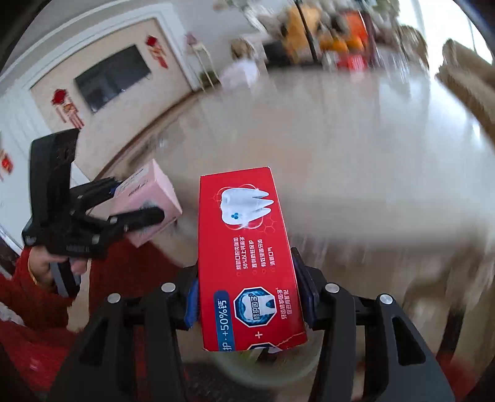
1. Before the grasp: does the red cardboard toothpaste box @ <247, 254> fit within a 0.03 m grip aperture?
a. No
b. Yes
a. No
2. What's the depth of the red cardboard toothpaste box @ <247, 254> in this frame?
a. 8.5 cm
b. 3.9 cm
a. 8.5 cm
